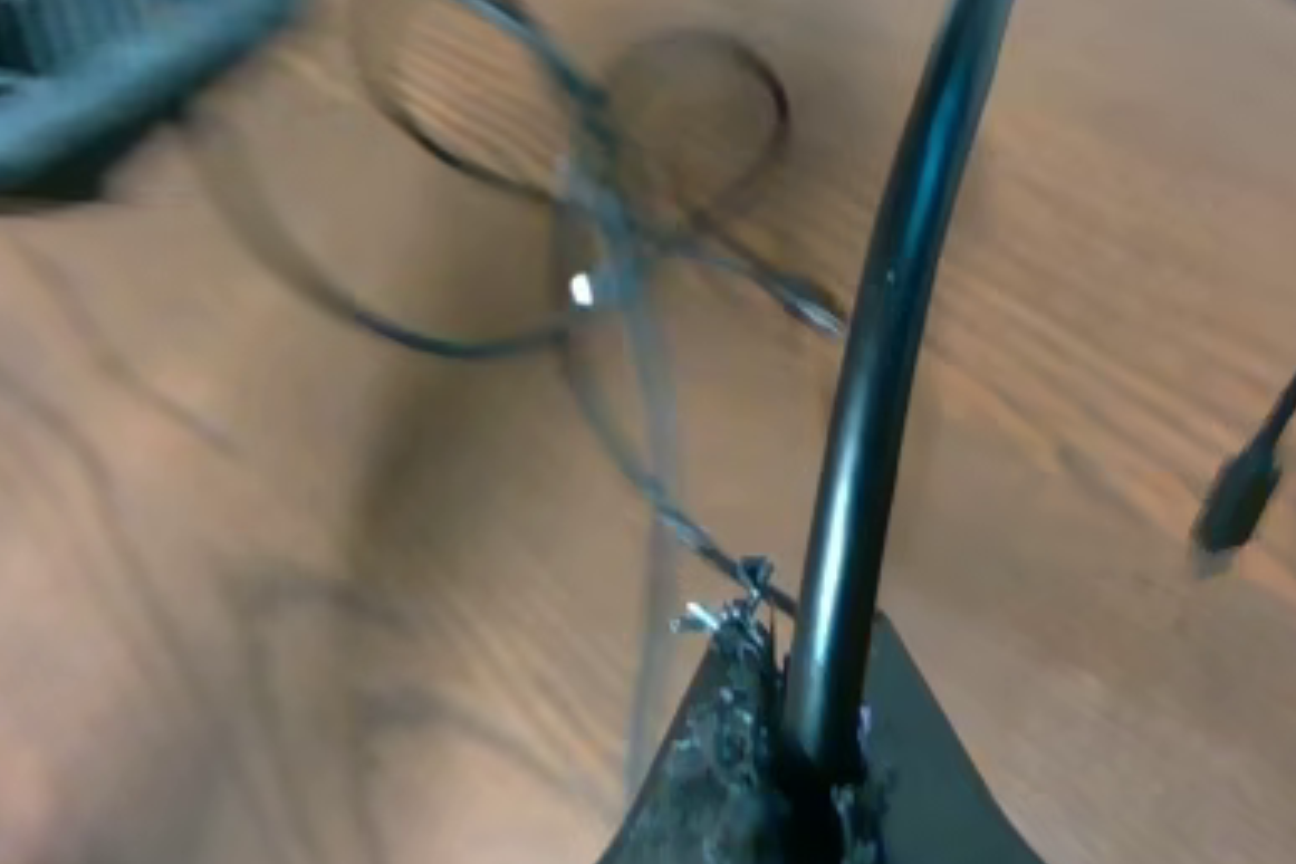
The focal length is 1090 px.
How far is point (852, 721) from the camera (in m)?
0.08
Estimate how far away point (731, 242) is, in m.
0.48
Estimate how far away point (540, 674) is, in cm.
39.8
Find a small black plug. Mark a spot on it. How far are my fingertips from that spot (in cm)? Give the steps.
Where the fingertips would meet: at (771, 719), depth: about 9.5 cm
Small black plug: at (1247, 477), depth: about 34.9 cm
Ahead = object depth - fingertip depth = 34.9 - 9.5 = 25.4 cm
Right of the fingertips: about 15.3 cm
Down from the fingertips: about 1.6 cm
Total distance = sqrt(ahead^2 + right^2 + down^2) = sqrt(25.4^2 + 15.3^2 + 1.6^2) = 29.7 cm
